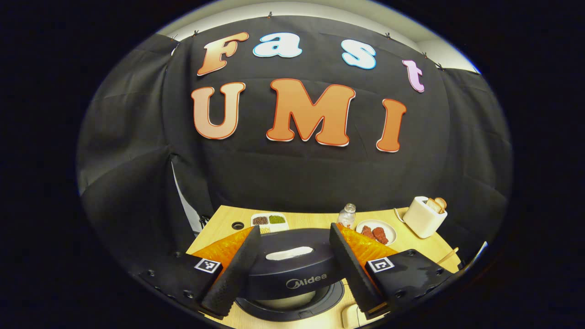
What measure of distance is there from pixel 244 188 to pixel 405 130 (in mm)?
924

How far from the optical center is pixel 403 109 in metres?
0.541

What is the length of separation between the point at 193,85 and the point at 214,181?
636mm

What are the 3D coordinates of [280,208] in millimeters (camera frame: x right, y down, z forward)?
(-67, 254, 753)

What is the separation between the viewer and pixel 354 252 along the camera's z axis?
84 millimetres

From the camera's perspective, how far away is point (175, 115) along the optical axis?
578 millimetres

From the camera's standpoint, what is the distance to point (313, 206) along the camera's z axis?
74.0 cm

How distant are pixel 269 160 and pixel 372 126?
51.1 centimetres

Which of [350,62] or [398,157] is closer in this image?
[350,62]

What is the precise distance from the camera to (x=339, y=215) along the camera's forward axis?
46.1cm

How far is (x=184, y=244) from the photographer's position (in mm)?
731

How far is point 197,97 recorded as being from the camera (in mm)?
552

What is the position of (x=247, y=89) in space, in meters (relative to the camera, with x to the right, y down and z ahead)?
(-0.197, -0.381, 0.538)

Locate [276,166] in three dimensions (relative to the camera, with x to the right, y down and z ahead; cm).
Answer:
(-7.6, 0.1, 66.8)

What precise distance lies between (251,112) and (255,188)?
0.416 m

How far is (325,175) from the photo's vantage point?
0.676 metres

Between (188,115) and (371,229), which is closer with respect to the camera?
(371,229)

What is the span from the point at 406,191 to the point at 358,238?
890 millimetres

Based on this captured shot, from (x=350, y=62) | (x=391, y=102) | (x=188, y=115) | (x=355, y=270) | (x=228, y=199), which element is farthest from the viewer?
(x=228, y=199)

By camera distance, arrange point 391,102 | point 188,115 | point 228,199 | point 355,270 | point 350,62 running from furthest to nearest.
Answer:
point 228,199, point 188,115, point 391,102, point 350,62, point 355,270

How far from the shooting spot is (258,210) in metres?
0.704

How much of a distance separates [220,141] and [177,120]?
1.126ft

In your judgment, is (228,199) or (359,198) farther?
(228,199)
